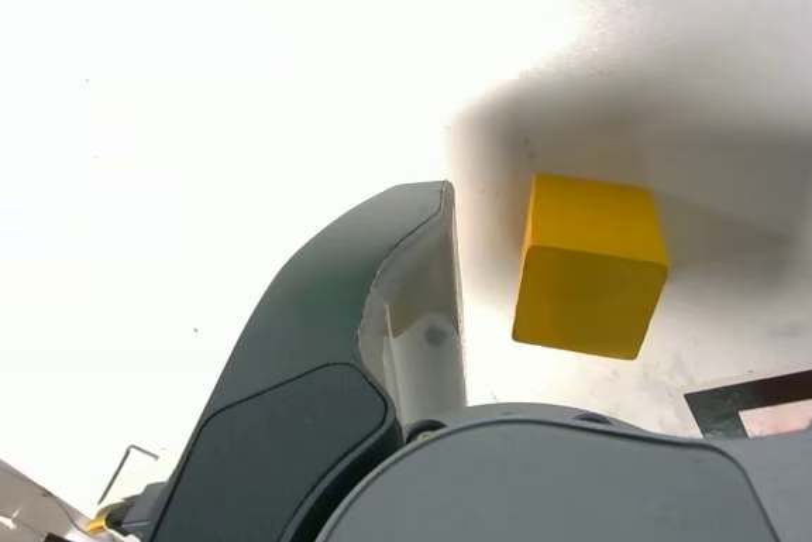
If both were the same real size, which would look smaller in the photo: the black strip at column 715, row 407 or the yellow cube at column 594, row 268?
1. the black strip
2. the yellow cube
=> 1. the black strip
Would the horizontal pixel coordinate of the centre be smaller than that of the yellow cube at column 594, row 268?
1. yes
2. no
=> 1. yes
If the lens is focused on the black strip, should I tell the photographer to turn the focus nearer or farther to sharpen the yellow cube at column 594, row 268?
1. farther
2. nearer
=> 2. nearer
